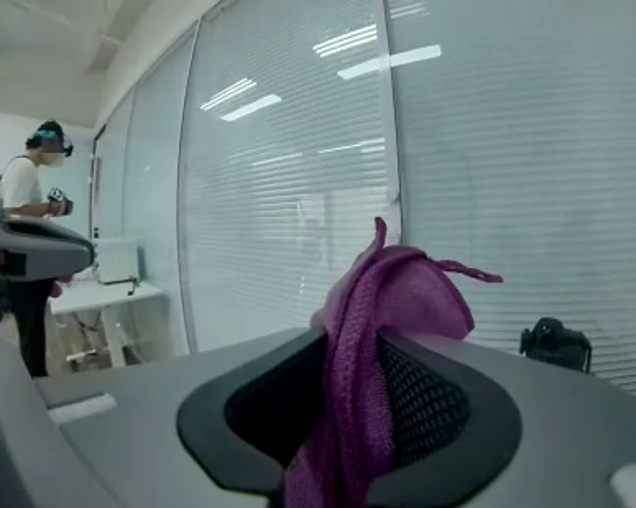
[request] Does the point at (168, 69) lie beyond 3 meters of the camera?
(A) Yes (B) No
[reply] B
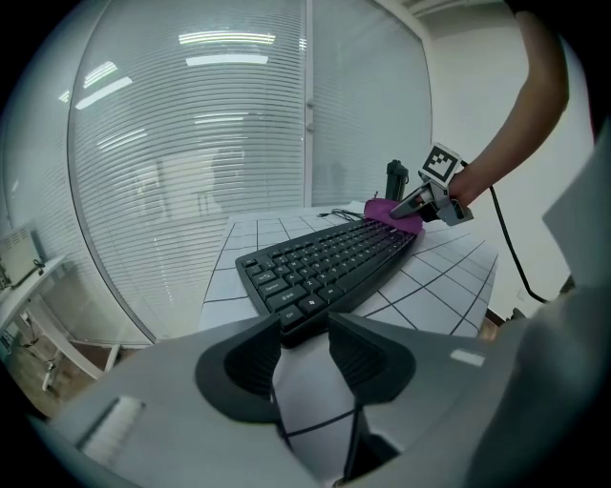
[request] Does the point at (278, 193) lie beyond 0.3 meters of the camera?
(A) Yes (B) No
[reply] A
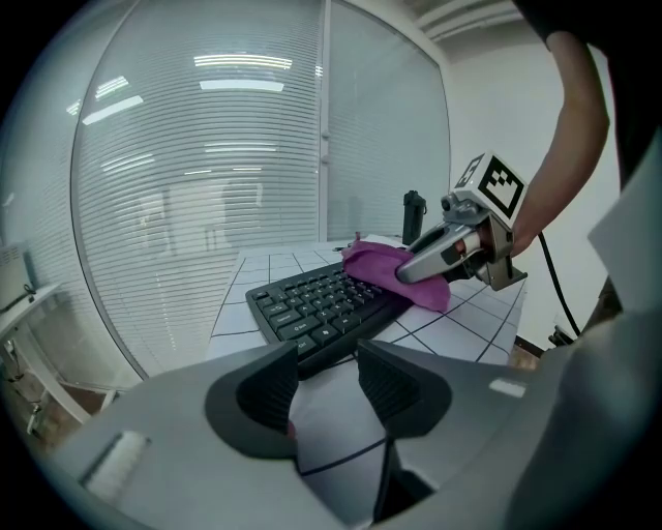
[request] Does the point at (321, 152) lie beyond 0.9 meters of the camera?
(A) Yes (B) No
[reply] B
